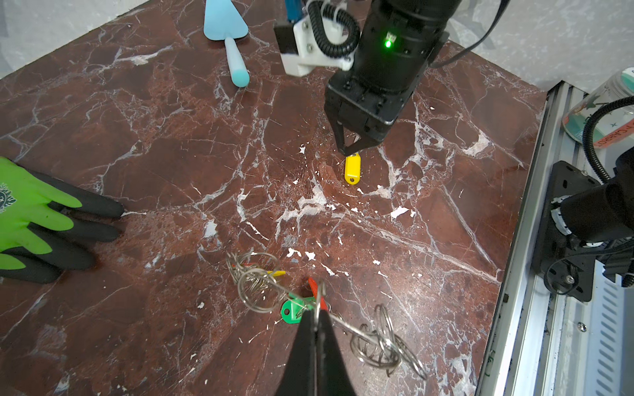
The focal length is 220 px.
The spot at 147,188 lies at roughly 27.7 cm from the camera.
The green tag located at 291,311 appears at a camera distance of 24.2 cm.
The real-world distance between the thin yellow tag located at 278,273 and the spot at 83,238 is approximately 21.9 cm.
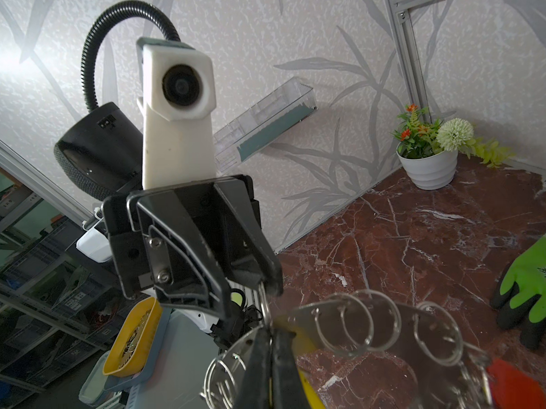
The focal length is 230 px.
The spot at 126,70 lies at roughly 56.2 cm from the camera.
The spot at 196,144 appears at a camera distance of 15.4 cm.
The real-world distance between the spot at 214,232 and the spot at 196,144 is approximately 5.9 cm.
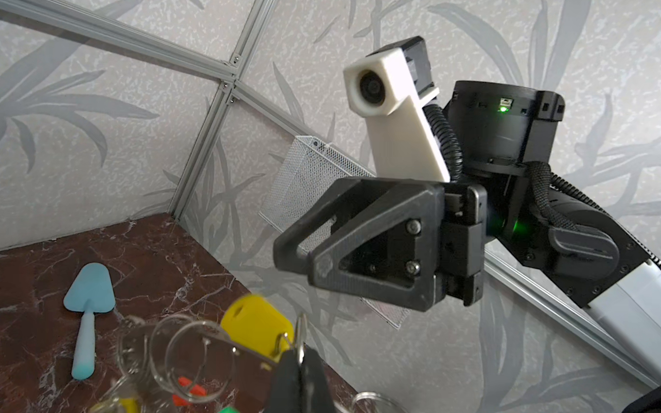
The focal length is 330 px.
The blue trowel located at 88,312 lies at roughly 49.8 cm from the camera.
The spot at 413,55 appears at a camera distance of 18.8 cm.
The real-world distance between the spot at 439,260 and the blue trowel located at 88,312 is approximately 55.3 cm.
